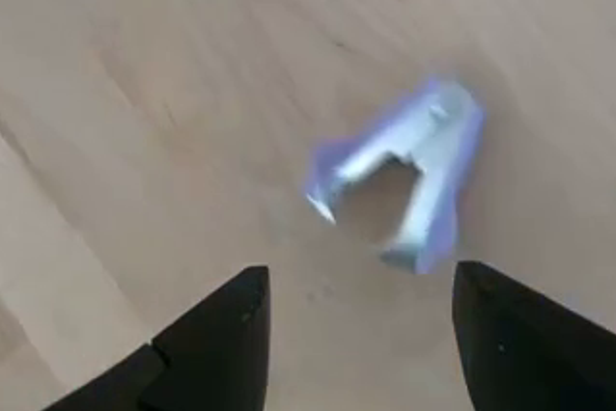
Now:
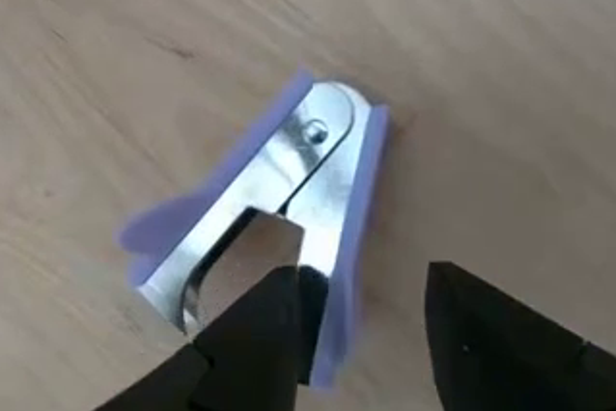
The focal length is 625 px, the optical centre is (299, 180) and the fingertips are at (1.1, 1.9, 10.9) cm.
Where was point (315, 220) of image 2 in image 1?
[427, 168]
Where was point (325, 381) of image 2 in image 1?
[428, 266]
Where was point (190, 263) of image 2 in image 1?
[341, 183]
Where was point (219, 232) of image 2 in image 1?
[363, 166]
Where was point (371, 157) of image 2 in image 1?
[475, 133]
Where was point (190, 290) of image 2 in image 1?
[343, 197]
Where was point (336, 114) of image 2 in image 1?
[454, 107]
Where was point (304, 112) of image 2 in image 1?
[433, 102]
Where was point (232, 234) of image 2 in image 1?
[371, 169]
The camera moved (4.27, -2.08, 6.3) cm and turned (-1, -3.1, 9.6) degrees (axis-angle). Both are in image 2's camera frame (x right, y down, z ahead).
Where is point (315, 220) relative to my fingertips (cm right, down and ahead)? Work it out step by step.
In image 1: (427, 168)
Lens distortion: small
Without the rotation = (427, 168) rotated by (1, 3.1, -9.6) degrees = (458, 133)
Disparity in x = 458 − 315 = 143 px
Pixels from centre = 458 − 299 = 159 px
Depth = (focal length × move right − pixels from centre × move ahead) / disparity = (625 × 4.27 − 159 × 6.3) / 143 = (2668.75 − 1001.7) / 143 = 1667.05 / 143 = 11.7 cm
Right of the camera = (x − centre x) × depth / focal length = (315 − 299) × 11.7 / 625 = 0.3 cm
Down from the camera = (y − centre y) × depth / focal length = (220 − 180) × 11.7 / 625 = 0.7 cm
From the fingertips = (right, down, depth) − fingertips = (0.3, 0.7, 11.7) − (1.1, 1.9, 10.9) = (-0.8, -1.2, 0.8) cm
If I closed now, would that point be between the fingertips? maybe
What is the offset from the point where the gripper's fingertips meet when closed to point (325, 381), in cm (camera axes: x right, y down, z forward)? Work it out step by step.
In image 1: (428, 266)
Lens distortion: small
Without the rotation = (428, 266) rotated by (1, 3.1, -9.6) degrees = (475, 230)
Disparity in y = 230 − 381 = -151 px
Pixels from centre = 230 − 180 = 50 px
Depth = (focal length × move down − pixels from centre × move ahead) / disparity = (625 × (-2.08) − 50 × 6.3) / (-151) = (-1300 − 315) / (-151) = -1615 / (-151) = 10.7 cm
Right of the camera = (x − centre x) × depth / focal length = (325 − 299) × 10.7 / 625 = 0.4 cm
Down from the camera = (y − centre y) × depth / focal length = (381 − 180) × 10.7 / 625 = 3.4 cm
From the fingertips = (right, down, depth) − fingertips = (0.4, 3.4, 10.7) − (1.1, 1.9, 10.9) = (-0.7, 1.5, -0.2) cm
If I closed now, would that point be between the fingertips? maybe
